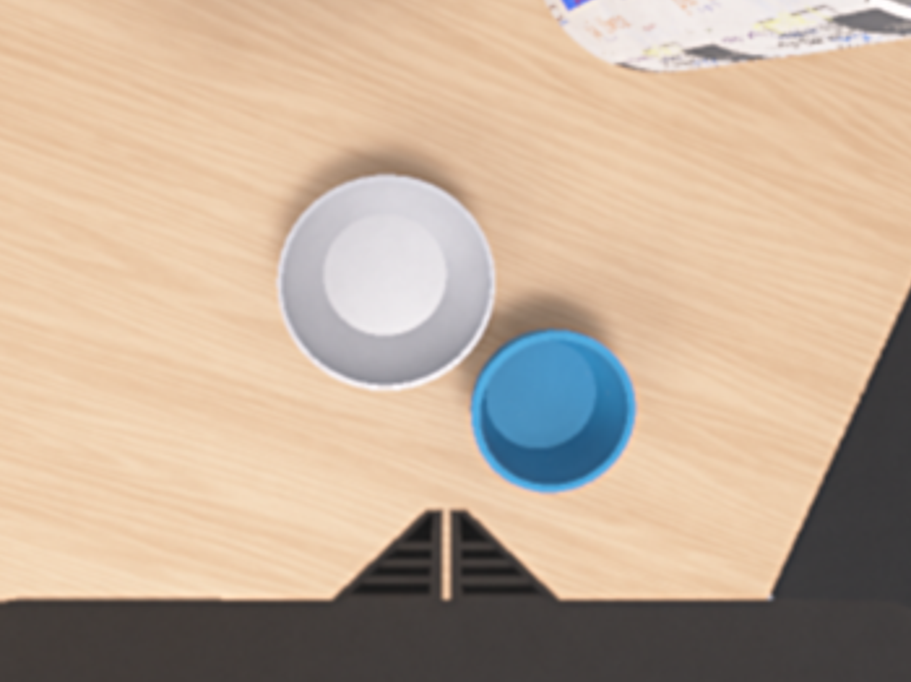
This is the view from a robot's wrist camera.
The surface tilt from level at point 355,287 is 0 deg.
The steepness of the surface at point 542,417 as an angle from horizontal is 0 deg.
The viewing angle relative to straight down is 15 deg.
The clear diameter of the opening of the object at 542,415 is 7.1 centimetres.
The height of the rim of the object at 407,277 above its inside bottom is 2.7 centimetres.
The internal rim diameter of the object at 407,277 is 9.5 centimetres.
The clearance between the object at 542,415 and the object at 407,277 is 1.0 centimetres.
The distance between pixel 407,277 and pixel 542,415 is 9.8 centimetres.
